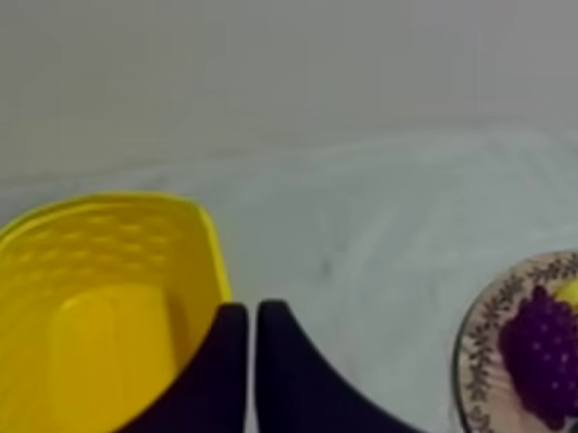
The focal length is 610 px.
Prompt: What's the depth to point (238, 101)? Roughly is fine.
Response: approximately 69 cm

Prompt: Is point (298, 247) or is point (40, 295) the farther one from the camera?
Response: point (298, 247)

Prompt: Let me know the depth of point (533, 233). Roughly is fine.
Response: approximately 66 cm

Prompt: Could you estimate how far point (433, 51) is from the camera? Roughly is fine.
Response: approximately 71 cm

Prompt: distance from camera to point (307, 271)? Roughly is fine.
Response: approximately 61 cm

